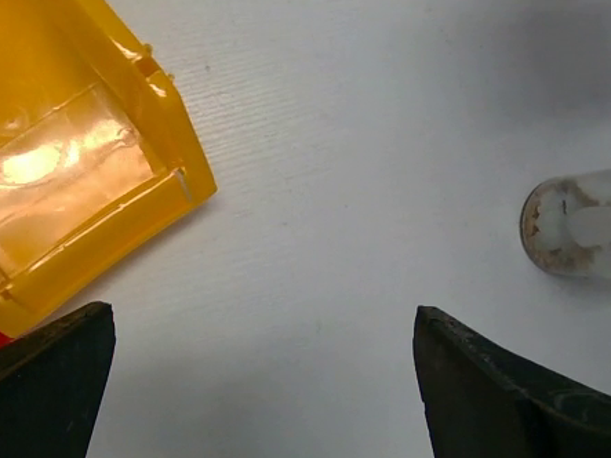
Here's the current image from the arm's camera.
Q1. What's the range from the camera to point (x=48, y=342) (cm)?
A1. about 10.7 centimeters

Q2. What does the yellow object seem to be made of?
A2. It seems to be made of shiny plastic.

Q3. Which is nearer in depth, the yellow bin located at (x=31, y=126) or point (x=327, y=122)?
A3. the yellow bin located at (x=31, y=126)

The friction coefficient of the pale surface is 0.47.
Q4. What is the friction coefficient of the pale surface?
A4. The friction coefficient of the pale surface is 0.47.

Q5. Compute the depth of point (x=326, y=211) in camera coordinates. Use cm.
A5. about 31.8 centimeters

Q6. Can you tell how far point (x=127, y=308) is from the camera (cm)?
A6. about 28.4 centimeters

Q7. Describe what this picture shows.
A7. Two black gripper fingers reach over a pale surface, with a glossy yellow plastic bin at the upper left and a whitish, see-through cylindrical object at the right edge.

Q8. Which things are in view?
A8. Yellow bin, whitish cylindrical object, black gripper fingers, pale surface

